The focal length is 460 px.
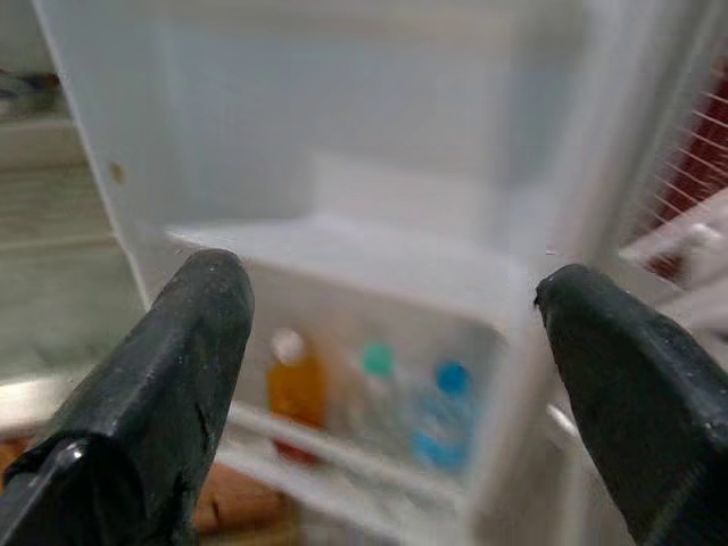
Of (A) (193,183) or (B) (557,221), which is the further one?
(A) (193,183)

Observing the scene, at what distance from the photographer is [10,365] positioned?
0.804 metres

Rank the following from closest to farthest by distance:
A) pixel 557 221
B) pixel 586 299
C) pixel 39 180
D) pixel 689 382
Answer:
pixel 689 382 < pixel 586 299 < pixel 557 221 < pixel 39 180

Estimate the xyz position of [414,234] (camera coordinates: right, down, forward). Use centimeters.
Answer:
(3.9, -2.3, 35.5)

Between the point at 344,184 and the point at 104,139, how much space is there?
0.176 metres

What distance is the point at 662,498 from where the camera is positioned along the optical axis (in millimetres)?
63

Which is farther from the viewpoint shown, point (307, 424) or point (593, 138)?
point (307, 424)

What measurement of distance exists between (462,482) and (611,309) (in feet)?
1.362

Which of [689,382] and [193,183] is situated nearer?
[689,382]

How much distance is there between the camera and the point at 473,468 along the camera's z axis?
1.363 feet

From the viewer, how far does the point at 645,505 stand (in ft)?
0.219

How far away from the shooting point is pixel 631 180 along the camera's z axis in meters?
0.210

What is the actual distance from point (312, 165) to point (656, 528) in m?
0.324

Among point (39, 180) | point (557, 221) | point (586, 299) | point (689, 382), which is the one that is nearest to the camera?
point (689, 382)

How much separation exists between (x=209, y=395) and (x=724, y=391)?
0.074m

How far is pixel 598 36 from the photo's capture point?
7.94 inches

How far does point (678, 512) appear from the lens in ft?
0.199

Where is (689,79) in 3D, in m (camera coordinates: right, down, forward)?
(0.127, -0.072, 0.179)

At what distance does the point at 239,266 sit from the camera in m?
0.094

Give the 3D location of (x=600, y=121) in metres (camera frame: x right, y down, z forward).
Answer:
(0.117, -0.071, 0.227)

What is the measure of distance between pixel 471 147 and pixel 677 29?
0.130 meters

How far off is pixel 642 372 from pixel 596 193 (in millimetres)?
194

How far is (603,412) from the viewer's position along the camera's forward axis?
0.254 feet
